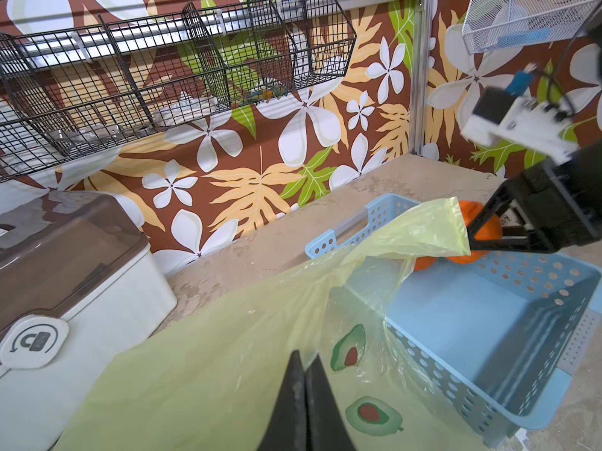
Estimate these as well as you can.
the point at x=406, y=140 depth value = 81.8 centimeters
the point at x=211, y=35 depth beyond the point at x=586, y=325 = 19.8 centimeters
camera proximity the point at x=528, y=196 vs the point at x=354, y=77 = the point at x=528, y=196
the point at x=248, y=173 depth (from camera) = 59.2 centimeters
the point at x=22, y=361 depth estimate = 26.7 centimeters
